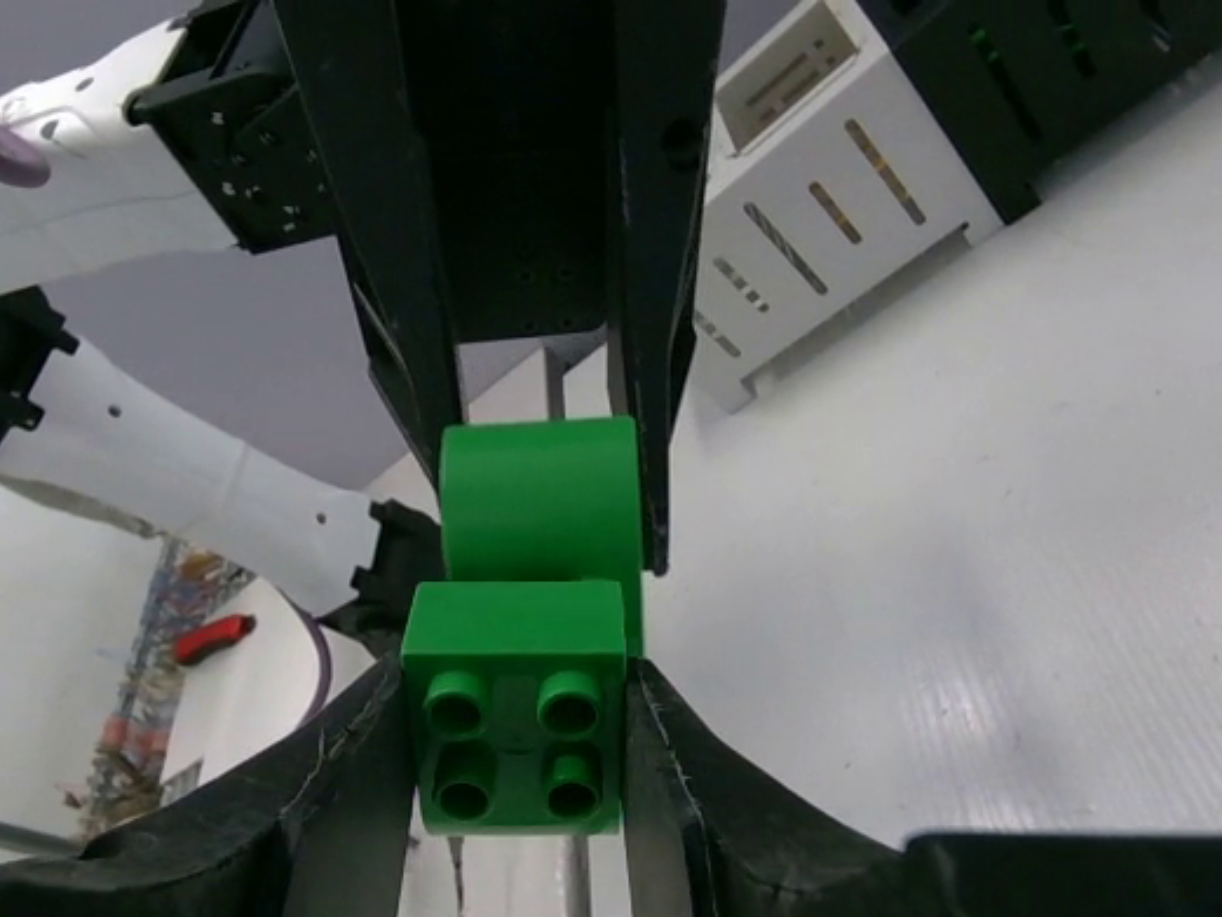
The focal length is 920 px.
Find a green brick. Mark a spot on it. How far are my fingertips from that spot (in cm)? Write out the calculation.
Where the fingertips would meet: pixel (519, 672), depth ≈ 14.9 cm
Green brick: pixel (517, 725), depth ≈ 13.5 cm
Ahead = object depth − fingertip depth = 13.5 − 14.9 = -1.4 cm
Right of the fingertips ≈ 0.0 cm
Down from the fingertips ≈ 0.6 cm
Straight-line distance = √(ahead² + right² + down²) = √((-1.4)² + 0.0² + 0.6²) = 1.5 cm
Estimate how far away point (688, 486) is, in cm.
59.8
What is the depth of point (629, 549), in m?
0.15
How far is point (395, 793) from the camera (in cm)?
12.0
